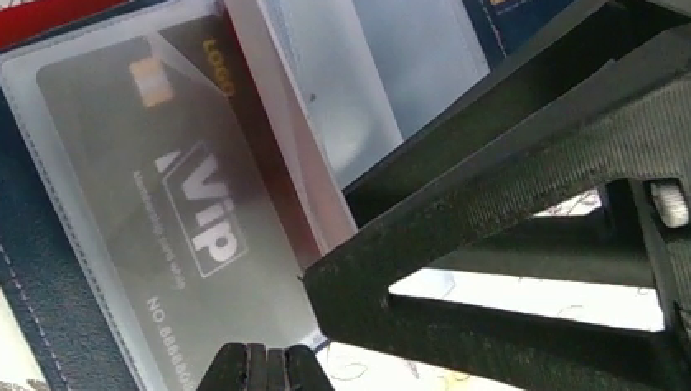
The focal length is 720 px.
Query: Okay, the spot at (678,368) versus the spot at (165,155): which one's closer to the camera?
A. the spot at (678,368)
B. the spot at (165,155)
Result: A.
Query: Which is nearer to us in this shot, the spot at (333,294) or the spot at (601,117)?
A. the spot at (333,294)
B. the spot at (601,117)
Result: B.
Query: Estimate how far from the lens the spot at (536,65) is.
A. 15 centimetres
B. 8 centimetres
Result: A.
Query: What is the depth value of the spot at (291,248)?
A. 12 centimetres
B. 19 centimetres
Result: B.
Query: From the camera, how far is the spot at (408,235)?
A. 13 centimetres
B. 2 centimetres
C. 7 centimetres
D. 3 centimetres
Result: A.
